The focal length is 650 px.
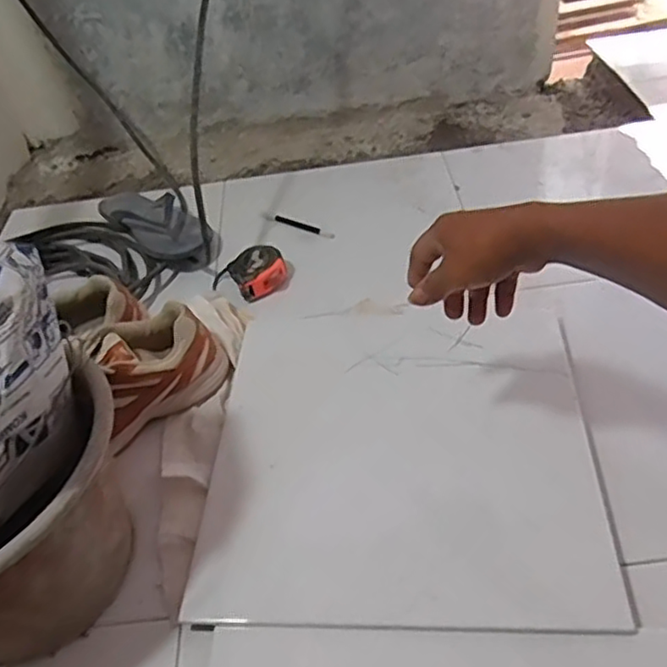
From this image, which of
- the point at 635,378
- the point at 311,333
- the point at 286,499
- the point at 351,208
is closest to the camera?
the point at 286,499

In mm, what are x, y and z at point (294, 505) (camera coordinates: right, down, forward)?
(-41, 180, 679)

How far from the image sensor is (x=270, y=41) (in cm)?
131.2

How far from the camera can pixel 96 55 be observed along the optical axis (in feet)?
4.332

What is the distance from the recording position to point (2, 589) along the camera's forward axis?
0.506m

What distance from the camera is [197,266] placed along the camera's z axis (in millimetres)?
1023

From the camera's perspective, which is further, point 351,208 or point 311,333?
point 351,208

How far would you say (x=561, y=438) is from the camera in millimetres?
708

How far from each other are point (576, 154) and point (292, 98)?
0.596 meters

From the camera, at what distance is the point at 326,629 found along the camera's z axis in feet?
1.899

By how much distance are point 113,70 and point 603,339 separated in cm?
110.8

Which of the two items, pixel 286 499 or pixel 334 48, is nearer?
pixel 286 499

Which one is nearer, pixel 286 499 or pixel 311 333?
pixel 286 499

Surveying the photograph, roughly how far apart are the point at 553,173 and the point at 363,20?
491mm

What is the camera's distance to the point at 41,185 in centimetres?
136.0

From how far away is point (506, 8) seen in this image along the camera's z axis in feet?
4.214

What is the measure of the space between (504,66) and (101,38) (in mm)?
827

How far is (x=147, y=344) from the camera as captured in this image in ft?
2.608

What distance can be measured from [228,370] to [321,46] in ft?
2.649

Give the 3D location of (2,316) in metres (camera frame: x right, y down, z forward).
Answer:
(-0.226, -0.011, 0.445)

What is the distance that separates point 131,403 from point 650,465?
1.878 ft

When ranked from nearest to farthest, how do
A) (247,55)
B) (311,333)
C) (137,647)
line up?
(137,647), (311,333), (247,55)

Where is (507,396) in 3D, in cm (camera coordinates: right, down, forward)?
(19.8, 7.2, 74.0)
